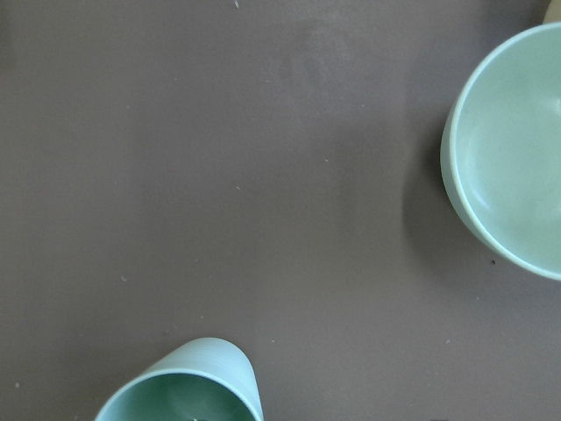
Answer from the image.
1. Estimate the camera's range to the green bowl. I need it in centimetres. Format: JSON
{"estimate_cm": 25.6}
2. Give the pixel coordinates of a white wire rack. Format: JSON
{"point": null}
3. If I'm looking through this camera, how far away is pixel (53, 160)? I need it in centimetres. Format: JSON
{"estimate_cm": 25.8}
